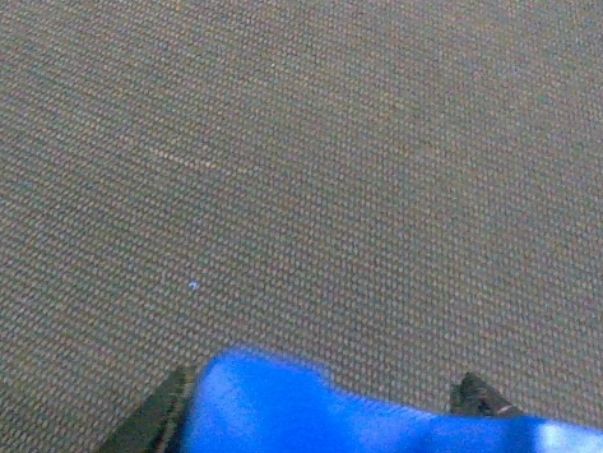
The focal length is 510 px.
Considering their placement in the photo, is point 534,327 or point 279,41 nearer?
point 534,327

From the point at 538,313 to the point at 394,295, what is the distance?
0.04 m

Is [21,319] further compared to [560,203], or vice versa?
[560,203]

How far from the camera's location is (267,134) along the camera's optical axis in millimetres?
150

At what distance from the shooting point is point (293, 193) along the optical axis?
0.14 m

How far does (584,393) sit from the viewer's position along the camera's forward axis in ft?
0.42

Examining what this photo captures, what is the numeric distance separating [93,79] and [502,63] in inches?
4.96

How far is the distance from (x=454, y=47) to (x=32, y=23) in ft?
0.43

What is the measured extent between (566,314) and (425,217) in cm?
4.5

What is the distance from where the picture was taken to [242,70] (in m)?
0.16

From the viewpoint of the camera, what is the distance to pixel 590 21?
177 millimetres

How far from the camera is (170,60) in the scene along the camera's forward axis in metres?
0.15

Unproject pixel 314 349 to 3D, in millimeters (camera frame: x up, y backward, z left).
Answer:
(-30, -124, -3)

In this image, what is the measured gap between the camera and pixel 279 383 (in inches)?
2.82

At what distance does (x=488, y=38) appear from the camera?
0.17m

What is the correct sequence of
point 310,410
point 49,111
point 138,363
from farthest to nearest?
point 49,111, point 138,363, point 310,410

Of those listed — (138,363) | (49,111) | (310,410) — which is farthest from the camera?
(49,111)

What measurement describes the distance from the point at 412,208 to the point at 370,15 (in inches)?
2.64

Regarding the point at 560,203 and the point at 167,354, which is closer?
the point at 167,354

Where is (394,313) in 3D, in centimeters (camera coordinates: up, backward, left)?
(-2.3, -13.2, -2.4)

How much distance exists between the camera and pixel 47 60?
15.0 centimetres

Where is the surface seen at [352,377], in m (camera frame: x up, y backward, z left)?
(-0.037, -0.123, -0.012)
